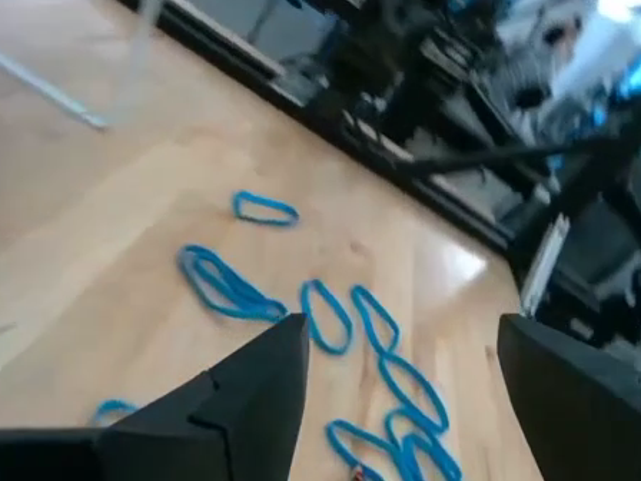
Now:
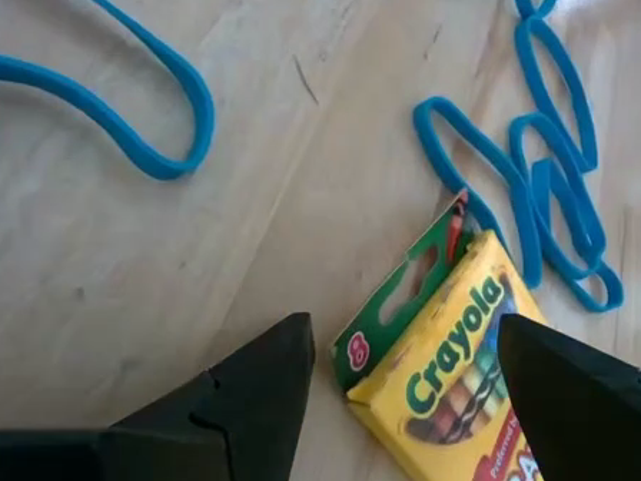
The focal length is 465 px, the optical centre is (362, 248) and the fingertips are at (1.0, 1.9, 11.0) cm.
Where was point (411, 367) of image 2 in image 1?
out of view
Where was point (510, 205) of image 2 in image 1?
[393, 465]
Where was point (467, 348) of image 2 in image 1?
out of view
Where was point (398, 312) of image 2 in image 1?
out of view
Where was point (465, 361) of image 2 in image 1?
out of view
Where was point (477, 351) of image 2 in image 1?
out of view
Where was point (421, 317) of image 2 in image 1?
out of view
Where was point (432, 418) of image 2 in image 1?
out of view
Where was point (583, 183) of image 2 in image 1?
[439, 441]
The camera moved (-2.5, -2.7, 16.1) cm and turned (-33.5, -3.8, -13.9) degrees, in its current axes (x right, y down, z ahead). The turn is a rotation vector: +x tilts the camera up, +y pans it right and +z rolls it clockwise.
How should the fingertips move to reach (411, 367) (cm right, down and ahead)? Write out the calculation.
In image 1: out of view, so can't triangulate
Depth ~ 11.5 cm
Right of the camera = (x - centre x) * depth / focal length = (411 - 362) * 11.5 / 465 = 1.2 cm
Down from the camera = (y - centre y) * depth / focal length = (367 - 248) * 11.5 / 465 = 2.9 cm
Offset = (right, down, depth) - fingertips = (1.2, 2.9, 11.5) - (1.0, 1.9, 11.0) = (0.2, 1.0, 0.5) cm
Is that point where the fingertips would close? maybe
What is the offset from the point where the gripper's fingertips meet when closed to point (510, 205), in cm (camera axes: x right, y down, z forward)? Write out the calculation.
In image 1: (393, 465)
Lens distortion: small
With the camera's turn undone = (393, 465) rotated by (33.5, 3.8, 13.9) degrees = (404, 186)
Parallax in x = 404 - 510 = -106 px
Pixels from centre = 404 - 362 = 42 px
Depth = (focal length * move right - pixels from centre * move ahead) / parallax = (465 * (-2.5) - 42 * 16.1) / (-106) = (-1162.5 - 676.2) / (-106) = -1838.7 / (-106) = 17.3 cm
Right of the camera = (x - centre x) * depth / focal length = (510 - 362) * 17.3 / 465 = 5.5 cm
Down from the camera = (y - centre y) * depth / focal length = (205 - 248) * 17.3 / 465 = -1.6 cm
Offset = (right, down, depth) - fingertips = (5.5, -1.6, 17.3) - (1.0, 1.9, 11.0) = (4.5, -3.5, 6.3) cm
Is that point where the fingertips would close? no
